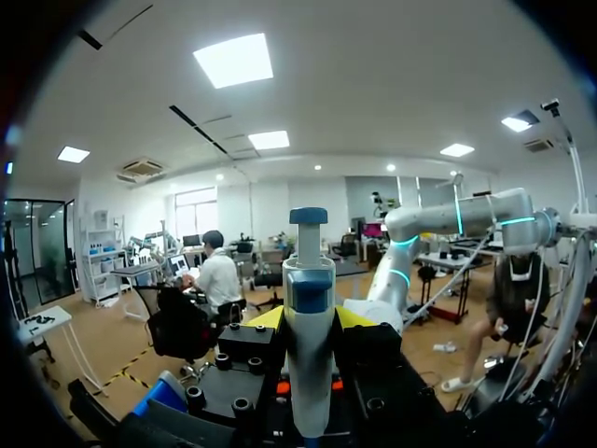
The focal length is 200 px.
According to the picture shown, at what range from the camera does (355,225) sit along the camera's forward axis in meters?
5.261

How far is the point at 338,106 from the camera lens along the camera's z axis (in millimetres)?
2061

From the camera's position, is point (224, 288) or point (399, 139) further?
point (399, 139)

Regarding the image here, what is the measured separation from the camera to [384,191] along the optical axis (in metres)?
5.410

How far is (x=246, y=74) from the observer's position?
1.261 meters

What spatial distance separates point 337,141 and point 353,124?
64.7cm

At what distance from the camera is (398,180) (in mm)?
5430

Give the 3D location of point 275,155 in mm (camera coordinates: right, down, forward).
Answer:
(-633, -1535, 3647)

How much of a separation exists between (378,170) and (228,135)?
3732 mm

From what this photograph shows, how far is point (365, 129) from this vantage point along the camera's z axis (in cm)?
267.7

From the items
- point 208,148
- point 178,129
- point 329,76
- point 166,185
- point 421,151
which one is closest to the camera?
point 329,76

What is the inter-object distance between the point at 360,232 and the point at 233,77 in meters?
4.631

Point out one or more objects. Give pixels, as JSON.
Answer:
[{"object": "pipette", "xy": [308, 308]}]

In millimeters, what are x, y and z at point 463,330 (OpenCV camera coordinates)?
(1707, 1071, 1479)

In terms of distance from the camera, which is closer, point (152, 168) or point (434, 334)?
point (434, 334)

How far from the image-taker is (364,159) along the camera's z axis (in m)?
3.866

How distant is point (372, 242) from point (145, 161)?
5467 millimetres

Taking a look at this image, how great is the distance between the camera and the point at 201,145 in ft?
8.649
